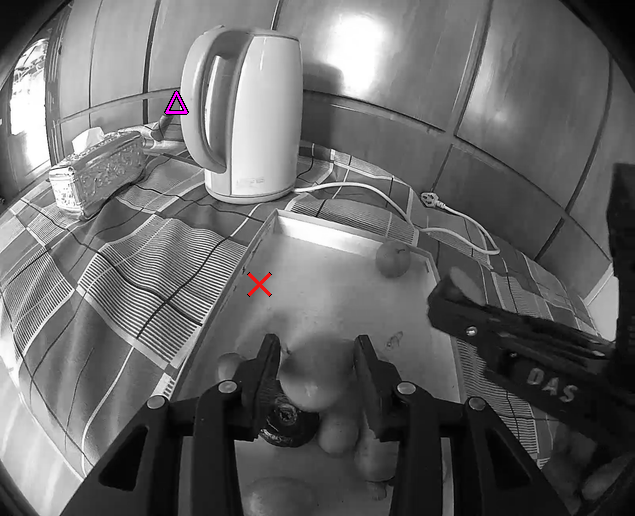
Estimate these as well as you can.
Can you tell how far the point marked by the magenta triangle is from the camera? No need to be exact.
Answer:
417 mm
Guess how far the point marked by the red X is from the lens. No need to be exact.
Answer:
212 mm
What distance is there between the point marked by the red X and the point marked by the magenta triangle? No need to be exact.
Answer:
571 mm
